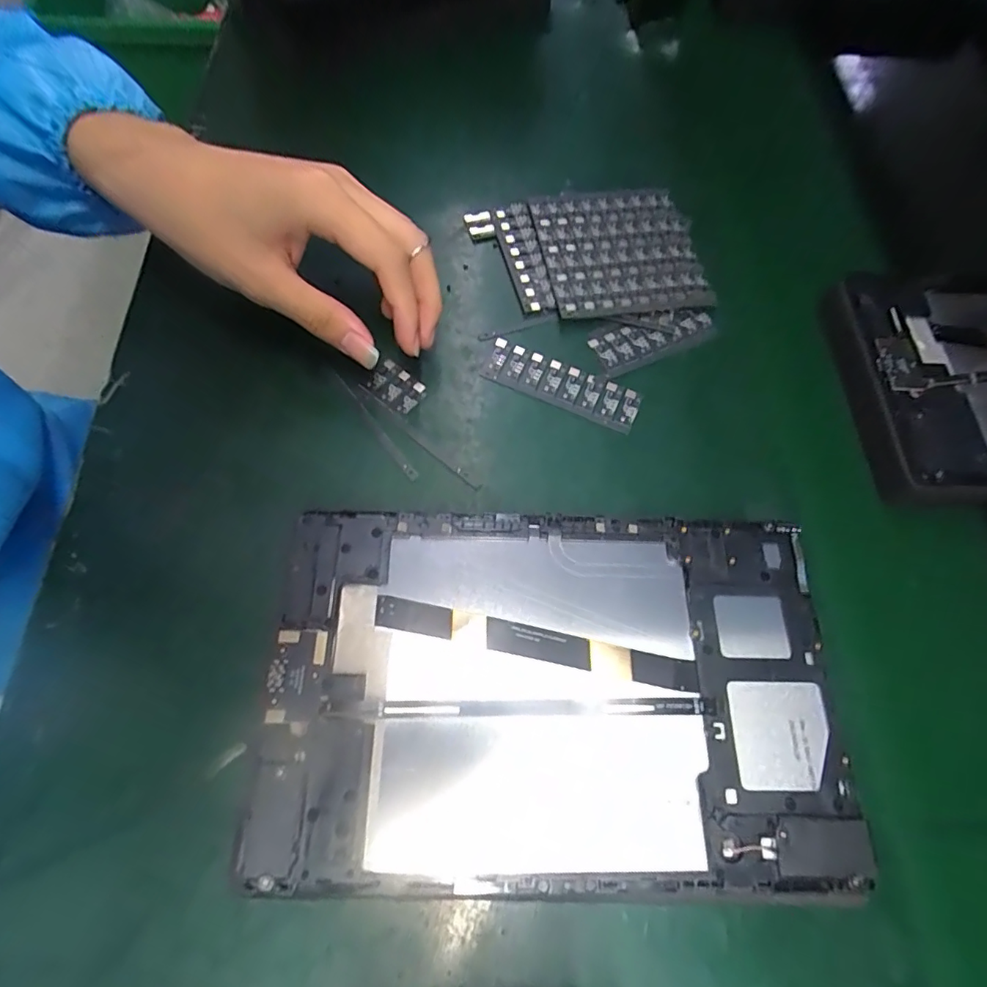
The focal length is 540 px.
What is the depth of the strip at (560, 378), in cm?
33.2
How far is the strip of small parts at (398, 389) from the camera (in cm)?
32.5
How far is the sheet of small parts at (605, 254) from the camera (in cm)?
37.0
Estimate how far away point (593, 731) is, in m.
0.233
